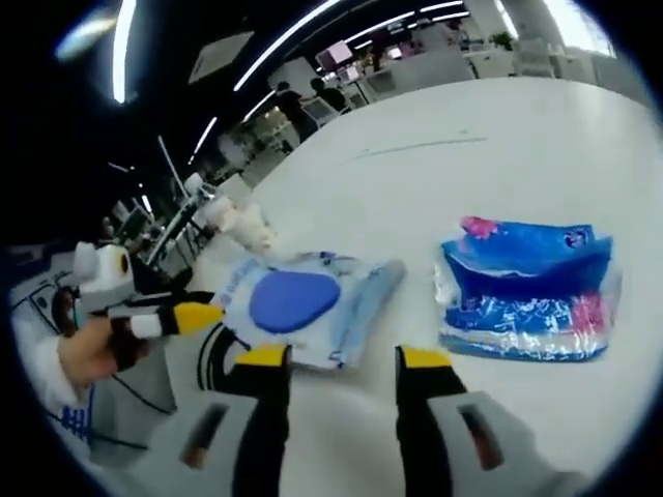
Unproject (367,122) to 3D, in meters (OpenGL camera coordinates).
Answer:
(0.085, 0.415, -0.605)

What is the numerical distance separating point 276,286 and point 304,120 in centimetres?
352.9

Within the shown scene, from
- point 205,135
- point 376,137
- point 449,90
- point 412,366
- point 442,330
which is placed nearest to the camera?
point 412,366

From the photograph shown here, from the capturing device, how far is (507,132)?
227 millimetres

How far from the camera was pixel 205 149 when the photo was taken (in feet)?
13.478

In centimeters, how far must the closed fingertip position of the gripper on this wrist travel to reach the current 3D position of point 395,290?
6.2

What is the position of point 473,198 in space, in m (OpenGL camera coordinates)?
(0.138, 0.056, -0.190)

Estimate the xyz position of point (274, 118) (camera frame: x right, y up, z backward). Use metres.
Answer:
(-1.598, 3.195, -4.308)

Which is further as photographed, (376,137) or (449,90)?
(449,90)

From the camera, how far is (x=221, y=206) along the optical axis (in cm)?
31.2

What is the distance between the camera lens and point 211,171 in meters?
4.400

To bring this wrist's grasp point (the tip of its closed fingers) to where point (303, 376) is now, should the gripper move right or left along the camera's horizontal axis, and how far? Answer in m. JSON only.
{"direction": "left", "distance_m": 0.043}

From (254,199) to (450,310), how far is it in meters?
0.664

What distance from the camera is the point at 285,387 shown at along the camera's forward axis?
84mm

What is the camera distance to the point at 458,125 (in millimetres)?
308

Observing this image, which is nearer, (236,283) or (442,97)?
(236,283)

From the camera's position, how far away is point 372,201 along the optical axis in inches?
11.02

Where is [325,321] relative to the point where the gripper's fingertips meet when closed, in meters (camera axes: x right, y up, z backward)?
(-0.024, -0.001, -0.043)

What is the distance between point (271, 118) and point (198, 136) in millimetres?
1888

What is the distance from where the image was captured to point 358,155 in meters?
0.422

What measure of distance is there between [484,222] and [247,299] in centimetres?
25.2

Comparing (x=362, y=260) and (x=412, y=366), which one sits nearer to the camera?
(x=412, y=366)

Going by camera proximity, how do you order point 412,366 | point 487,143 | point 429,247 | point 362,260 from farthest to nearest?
point 487,143 → point 362,260 → point 429,247 → point 412,366

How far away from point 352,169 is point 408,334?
327 mm

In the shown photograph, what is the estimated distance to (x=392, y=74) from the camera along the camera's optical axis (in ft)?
2.969

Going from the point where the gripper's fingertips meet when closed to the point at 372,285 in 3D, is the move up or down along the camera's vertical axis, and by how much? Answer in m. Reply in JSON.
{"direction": "up", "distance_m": 0.029}

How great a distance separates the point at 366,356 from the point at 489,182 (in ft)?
0.710
